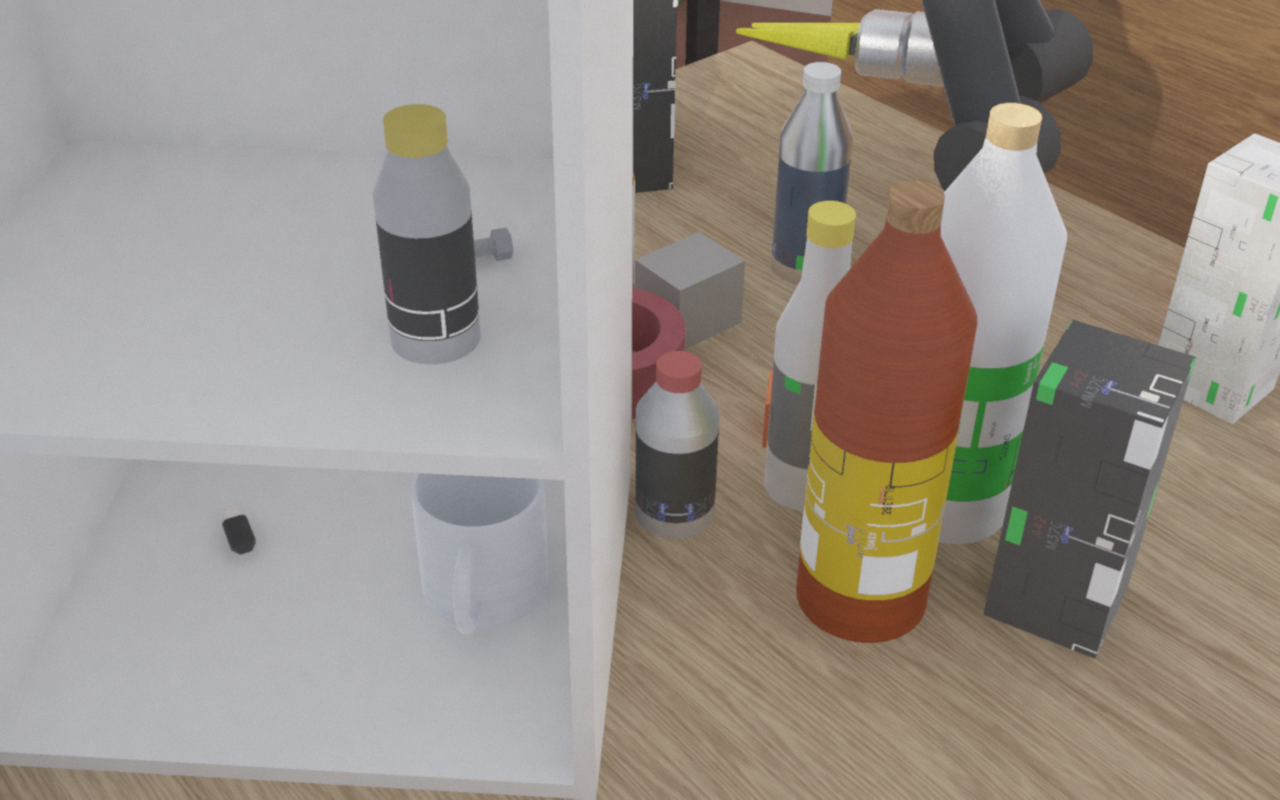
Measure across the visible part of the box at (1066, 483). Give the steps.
Actual span ≈ 8.3 cm
Opposite edges: (1015, 468), (1150, 508)
Span in the image = √((1150 - 1015)² + (508 - 468)²) = 141 px
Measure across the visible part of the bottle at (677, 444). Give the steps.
Actual span ≈ 5.5 cm
Opposite edges: (636, 444), (717, 445)
Span in the image = √((717 - 636)² + (445 - 444)²) = 81 px
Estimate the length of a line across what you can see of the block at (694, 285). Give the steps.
Actual span ≈ 8.2 cm
Opposite edges: (674, 243), (717, 332)
Span in the image = √((717 - 674)² + (332 - 243)²) = 99 px
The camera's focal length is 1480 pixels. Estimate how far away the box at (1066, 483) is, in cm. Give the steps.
Depth = focal length · actual span / span in the image = 1480 · 8.3 / 141 = 87.1 cm
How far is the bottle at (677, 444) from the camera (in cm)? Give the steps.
Depth = focal length · actual span / span in the image = 1480 · 5.5 / 81 = 100.5 cm
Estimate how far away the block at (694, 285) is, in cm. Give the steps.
Depth = focal length · actual span / span in the image = 1480 · 8.2 / 99 = 122.6 cm
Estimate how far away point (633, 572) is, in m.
1.019
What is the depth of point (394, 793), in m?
0.874
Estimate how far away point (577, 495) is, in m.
0.722
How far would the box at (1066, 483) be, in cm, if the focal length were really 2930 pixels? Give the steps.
Depth = focal length · actual span / span in the image = 2930 · 8.3 / 141 = 172.5 cm
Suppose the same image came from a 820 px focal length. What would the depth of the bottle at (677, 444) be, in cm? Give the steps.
Depth = focal length · actual span / span in the image = 820 · 5.5 / 81 = 55.7 cm
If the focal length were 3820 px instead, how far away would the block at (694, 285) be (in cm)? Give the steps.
Depth = focal length · actual span / span in the image = 3820 · 8.2 / 99 = 316.4 cm
